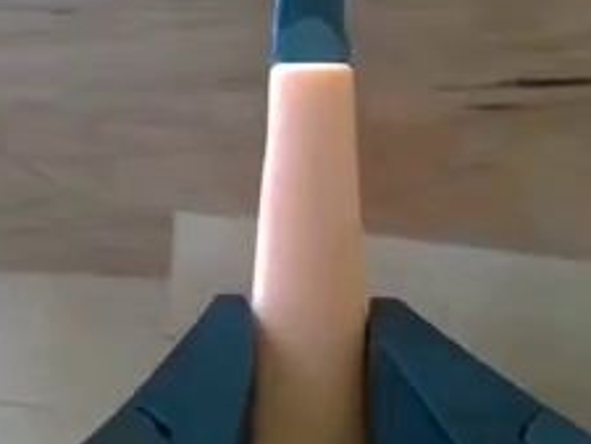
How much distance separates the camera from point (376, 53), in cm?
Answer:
Somewhere near 11.5 cm.
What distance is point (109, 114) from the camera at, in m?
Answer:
Estimated at 0.120 m.
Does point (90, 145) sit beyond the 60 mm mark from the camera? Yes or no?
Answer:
yes
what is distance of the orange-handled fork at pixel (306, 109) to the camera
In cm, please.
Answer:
Approximately 9.9 cm.
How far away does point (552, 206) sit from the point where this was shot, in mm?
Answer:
Depth: 114 mm.
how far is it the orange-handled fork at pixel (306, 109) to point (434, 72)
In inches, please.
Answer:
The distance is about 0.9 in.
